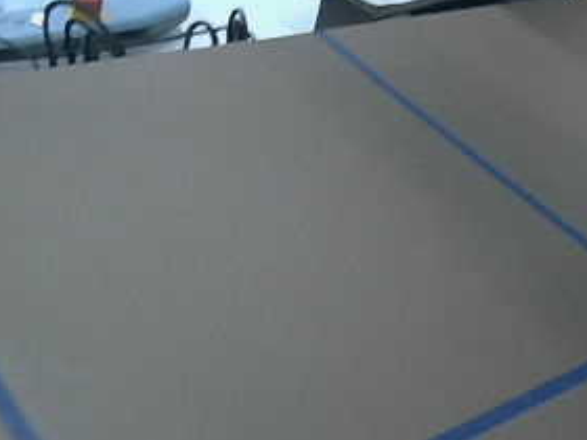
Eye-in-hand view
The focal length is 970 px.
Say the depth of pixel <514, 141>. It's 85.5 cm away.
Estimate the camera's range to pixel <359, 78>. That's 90.5 cm.
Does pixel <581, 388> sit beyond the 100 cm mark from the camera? No
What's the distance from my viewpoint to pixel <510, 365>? Somewhere near 57.6 cm.
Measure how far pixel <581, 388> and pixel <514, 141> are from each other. Best guess: 33.1 cm.
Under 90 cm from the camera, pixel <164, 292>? Yes
